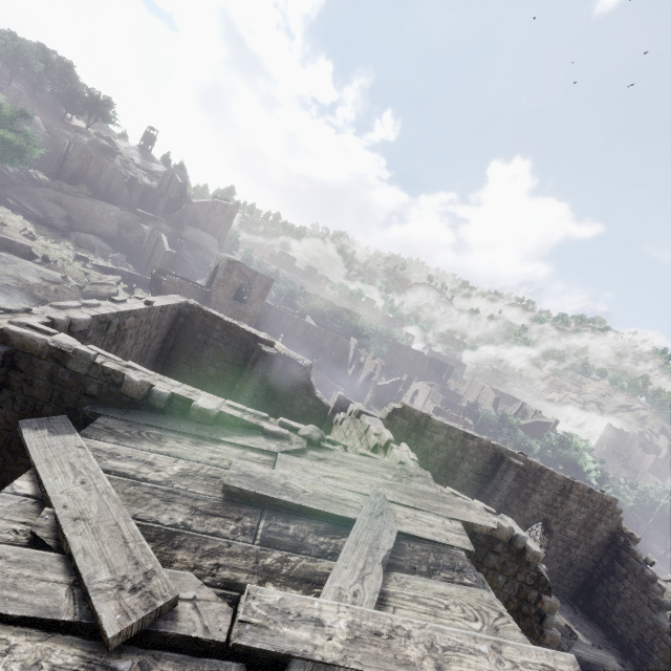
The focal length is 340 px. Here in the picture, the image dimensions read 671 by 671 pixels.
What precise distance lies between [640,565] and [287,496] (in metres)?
24.9

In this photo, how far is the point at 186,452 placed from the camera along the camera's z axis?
6188 mm

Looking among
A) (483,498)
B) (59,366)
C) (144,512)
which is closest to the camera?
(144,512)

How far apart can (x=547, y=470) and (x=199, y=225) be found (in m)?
76.5

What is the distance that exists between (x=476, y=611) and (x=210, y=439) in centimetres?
522

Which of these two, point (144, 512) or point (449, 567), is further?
point (449, 567)

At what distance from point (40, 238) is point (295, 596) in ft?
175

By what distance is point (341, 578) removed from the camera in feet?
14.8

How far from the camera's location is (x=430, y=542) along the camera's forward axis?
5.73 m

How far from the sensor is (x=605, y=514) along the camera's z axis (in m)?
20.2

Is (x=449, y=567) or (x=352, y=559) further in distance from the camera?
(x=449, y=567)

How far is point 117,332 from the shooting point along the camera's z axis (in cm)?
1069

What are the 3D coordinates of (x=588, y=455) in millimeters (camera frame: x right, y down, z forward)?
(44314, 21010, 58719)

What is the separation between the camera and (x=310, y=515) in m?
5.58

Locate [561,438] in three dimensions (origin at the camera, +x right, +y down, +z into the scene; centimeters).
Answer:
(4228, 1932, 6278)

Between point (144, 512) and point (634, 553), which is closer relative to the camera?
point (144, 512)

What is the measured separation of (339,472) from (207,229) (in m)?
79.5

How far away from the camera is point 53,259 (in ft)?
119

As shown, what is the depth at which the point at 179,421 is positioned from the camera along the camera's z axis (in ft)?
22.6

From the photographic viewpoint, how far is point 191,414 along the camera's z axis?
690cm

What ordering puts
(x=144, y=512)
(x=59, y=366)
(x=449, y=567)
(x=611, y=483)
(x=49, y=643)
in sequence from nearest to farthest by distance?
(x=49, y=643), (x=144, y=512), (x=449, y=567), (x=59, y=366), (x=611, y=483)

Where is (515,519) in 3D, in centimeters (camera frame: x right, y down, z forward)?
(1050, 1075, 1959)

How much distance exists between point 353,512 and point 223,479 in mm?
2308
